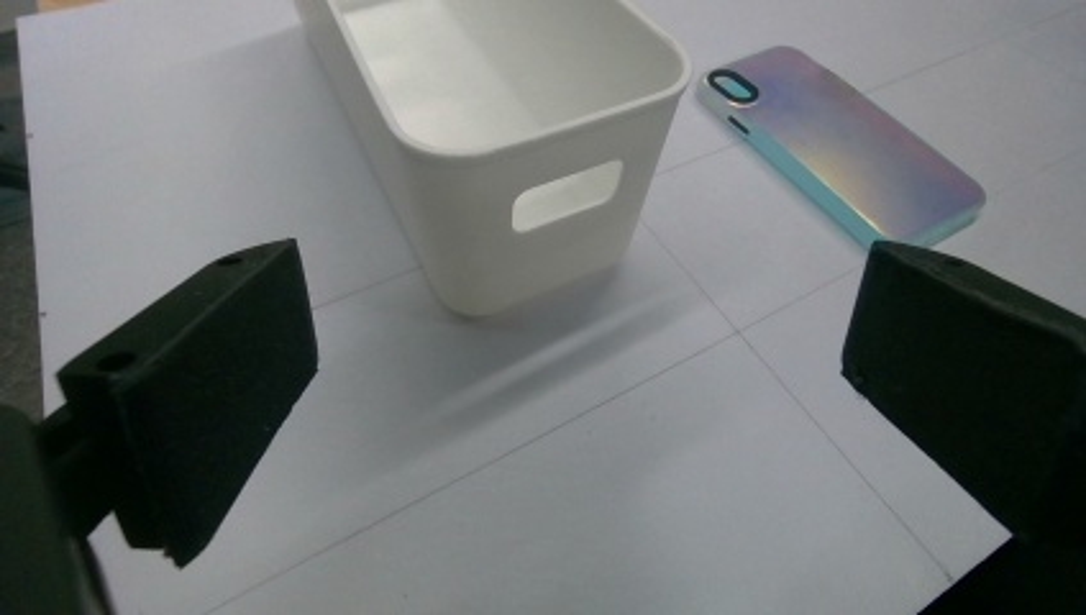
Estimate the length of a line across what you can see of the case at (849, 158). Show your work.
Physical size ≈ 14.7 cm
Edge pixels: (731, 63), (949, 238)
Size in pixels = sqrt((949 - 731)^2 + (238 - 63)^2) = 280 px
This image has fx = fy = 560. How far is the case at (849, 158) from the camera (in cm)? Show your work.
Depth = focal length * physical size / size in pixels = 560 * 14.7 / 280 = 29.4 cm
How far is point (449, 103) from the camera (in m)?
0.306
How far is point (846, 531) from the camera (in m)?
0.188
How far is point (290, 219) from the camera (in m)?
0.258
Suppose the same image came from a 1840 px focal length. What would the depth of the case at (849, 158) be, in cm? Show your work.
Depth = focal length * physical size / size in pixels = 1840 * 14.7 / 280 = 96.6 cm
